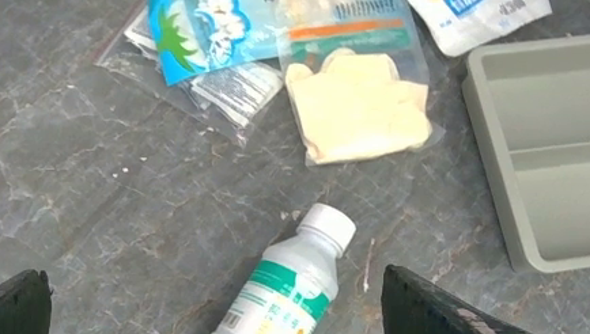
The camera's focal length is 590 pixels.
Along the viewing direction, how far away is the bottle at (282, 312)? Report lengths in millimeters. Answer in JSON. {"estimate_mm": 298}
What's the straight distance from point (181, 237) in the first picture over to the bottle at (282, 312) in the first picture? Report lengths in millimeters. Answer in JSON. {"estimate_mm": 89}
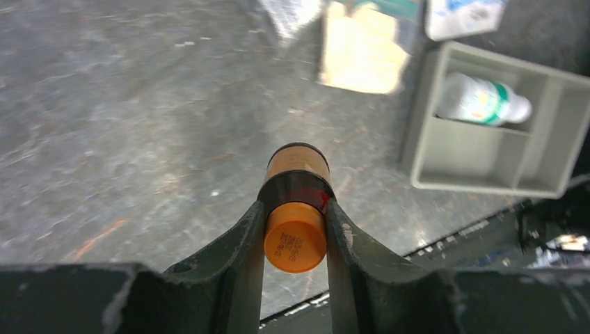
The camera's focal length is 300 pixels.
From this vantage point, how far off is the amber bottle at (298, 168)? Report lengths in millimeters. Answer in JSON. {"estimate_mm": 170}
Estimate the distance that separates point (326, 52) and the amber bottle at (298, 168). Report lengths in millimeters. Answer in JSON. {"estimate_mm": 143}
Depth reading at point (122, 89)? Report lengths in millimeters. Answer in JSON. {"estimate_mm": 239}
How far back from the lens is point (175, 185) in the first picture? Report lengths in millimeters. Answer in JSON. {"estimate_mm": 364}
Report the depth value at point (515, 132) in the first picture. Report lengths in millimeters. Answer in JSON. {"estimate_mm": 402}
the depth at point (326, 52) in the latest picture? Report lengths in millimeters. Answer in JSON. {"estimate_mm": 266}
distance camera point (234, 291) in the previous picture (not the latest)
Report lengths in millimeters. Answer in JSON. {"estimate_mm": 344}
